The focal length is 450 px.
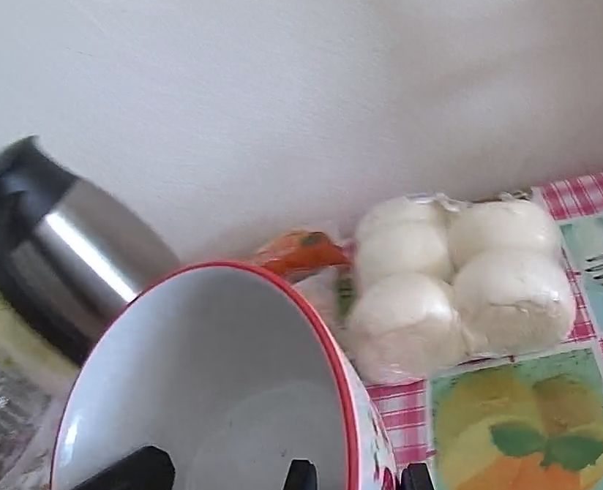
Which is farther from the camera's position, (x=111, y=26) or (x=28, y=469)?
(x=28, y=469)

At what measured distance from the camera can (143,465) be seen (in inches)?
5.25

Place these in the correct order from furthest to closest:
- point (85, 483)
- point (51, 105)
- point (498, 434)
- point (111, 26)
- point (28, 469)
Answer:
point (28, 469), point (51, 105), point (111, 26), point (498, 434), point (85, 483)

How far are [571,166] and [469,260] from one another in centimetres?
22.8

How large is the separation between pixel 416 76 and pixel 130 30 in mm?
262

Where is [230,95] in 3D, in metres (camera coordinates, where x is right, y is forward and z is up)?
(-0.068, 0.406, 0.143)

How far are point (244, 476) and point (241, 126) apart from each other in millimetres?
349

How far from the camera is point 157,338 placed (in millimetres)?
145

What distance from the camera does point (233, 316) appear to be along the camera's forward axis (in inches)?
5.55

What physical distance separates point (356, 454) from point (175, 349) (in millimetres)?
87

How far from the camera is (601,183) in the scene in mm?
340

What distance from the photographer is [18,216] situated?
0.912 feet

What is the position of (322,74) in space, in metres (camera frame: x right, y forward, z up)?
(0.015, 0.386, 0.155)

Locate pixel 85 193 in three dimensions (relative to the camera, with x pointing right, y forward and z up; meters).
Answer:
(-0.165, 0.319, 0.047)

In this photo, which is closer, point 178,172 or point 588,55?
point 588,55

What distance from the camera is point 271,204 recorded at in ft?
1.566

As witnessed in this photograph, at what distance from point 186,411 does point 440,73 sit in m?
0.345

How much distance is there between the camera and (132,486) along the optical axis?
0.124 m

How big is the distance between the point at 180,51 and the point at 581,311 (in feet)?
1.292

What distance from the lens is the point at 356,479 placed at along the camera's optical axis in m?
0.076

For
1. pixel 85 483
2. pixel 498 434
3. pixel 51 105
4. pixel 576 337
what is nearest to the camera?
pixel 85 483

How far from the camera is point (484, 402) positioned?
9.79 inches
